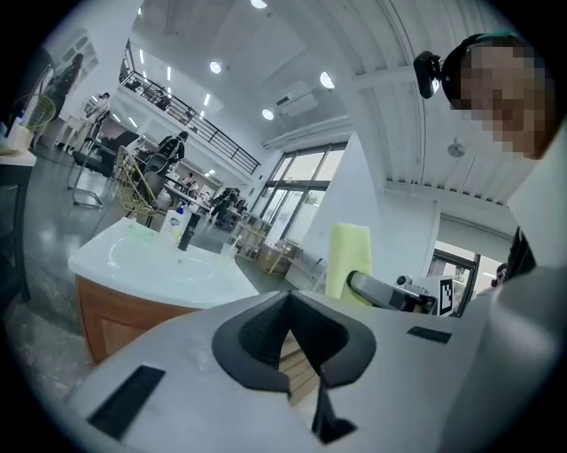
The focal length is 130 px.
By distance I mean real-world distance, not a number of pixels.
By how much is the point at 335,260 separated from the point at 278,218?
13.606 feet

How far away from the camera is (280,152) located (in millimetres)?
5666

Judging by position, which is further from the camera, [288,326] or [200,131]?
[200,131]

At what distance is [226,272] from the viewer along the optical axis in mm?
556

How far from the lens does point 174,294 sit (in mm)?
271

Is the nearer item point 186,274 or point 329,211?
point 186,274

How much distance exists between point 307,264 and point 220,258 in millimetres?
2069

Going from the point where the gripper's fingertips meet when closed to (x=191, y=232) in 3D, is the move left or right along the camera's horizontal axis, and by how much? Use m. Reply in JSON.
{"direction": "left", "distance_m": 0.422}

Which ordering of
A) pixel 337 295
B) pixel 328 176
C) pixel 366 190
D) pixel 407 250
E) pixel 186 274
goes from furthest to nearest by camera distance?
pixel 328 176, pixel 366 190, pixel 407 250, pixel 186 274, pixel 337 295

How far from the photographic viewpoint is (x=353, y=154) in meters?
3.036

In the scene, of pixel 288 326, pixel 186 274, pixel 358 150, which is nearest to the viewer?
pixel 288 326

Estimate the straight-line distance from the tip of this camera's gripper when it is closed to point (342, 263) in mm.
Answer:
72

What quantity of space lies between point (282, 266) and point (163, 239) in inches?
93.50

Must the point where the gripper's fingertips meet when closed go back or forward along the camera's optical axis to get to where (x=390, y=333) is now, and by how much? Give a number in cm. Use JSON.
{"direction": "back", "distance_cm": 6.7}

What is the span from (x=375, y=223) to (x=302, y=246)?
1.546m

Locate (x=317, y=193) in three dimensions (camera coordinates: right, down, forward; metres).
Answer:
(0.895, -0.932, 3.689)

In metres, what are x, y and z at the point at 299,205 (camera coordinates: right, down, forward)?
(0.406, -0.600, 3.892)

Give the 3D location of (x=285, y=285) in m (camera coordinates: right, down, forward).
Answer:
(-0.006, 1.091, 2.336)

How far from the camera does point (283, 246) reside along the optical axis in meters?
2.682

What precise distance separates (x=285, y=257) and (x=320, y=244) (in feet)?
2.481

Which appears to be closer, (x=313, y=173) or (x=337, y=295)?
(x=337, y=295)

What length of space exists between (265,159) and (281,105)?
2.522 meters

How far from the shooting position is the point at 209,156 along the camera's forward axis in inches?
179.17

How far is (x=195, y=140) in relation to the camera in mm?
3975

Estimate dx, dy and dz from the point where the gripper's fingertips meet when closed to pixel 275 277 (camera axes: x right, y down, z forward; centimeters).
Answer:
(-20.4, 94.5, 238.6)

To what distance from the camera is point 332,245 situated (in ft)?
0.510

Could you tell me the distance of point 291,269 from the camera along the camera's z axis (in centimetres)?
266.5
